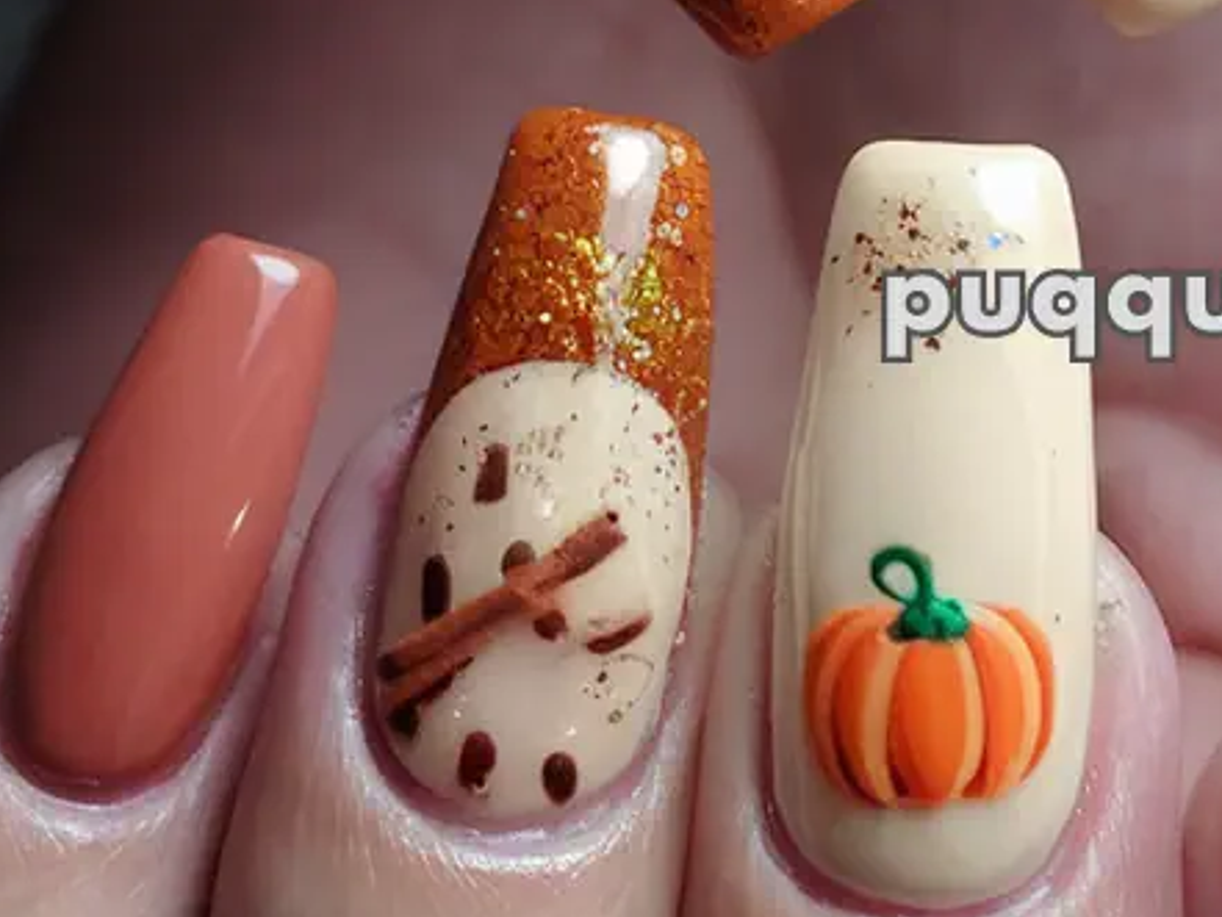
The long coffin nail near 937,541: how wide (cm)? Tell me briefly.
In reality, the long coffin nail near 937,541 is 1.1 cm wide.
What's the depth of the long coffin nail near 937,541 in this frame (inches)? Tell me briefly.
The distance from the camera to the long coffin nail near 937,541 is 5.2 in.
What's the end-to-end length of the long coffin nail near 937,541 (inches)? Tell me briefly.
From one end to the other, the long coffin nail near 937,541 is roughly 1.1 in.
